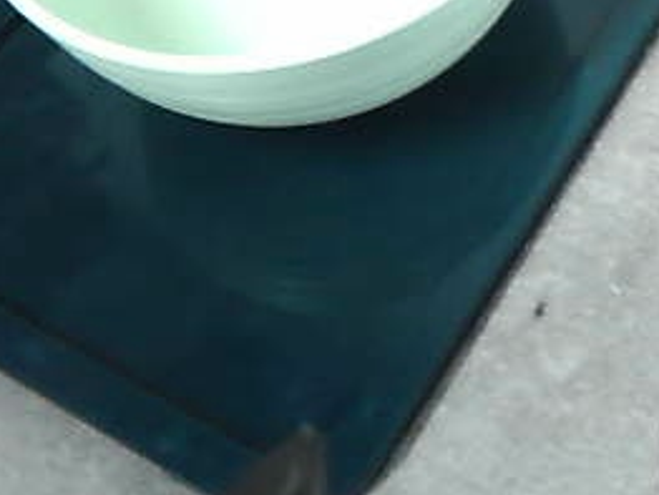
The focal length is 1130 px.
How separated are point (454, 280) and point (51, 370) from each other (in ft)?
0.300

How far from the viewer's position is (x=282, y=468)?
11.6 cm

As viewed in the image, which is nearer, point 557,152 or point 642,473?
point 642,473

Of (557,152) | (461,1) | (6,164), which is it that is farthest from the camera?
(6,164)

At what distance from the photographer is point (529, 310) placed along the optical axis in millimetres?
254

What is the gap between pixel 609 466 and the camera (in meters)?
0.235

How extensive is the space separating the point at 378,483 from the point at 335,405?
19mm

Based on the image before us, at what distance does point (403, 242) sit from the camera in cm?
26.5

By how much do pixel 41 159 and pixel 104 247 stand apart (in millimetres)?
33

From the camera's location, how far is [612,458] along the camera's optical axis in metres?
0.235

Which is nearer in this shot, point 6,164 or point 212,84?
point 212,84

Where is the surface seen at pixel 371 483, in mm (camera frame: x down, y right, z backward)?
(49, 9, -241)

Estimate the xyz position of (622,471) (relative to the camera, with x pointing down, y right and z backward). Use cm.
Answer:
(4.7, 6.1, -23.3)

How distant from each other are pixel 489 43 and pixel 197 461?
12.4 centimetres

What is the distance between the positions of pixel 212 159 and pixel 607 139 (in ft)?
0.320

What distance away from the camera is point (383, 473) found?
244mm

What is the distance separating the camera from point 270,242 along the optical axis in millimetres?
273

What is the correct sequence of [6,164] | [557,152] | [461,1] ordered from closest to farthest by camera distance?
[461,1] < [557,152] < [6,164]

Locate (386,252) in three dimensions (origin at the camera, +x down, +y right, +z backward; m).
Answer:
(0.001, 0.013, -0.264)

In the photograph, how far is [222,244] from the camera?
0.275 m

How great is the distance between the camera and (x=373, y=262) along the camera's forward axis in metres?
0.264

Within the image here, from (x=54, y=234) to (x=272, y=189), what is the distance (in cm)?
5.3

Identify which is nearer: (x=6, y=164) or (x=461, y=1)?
(x=461, y=1)
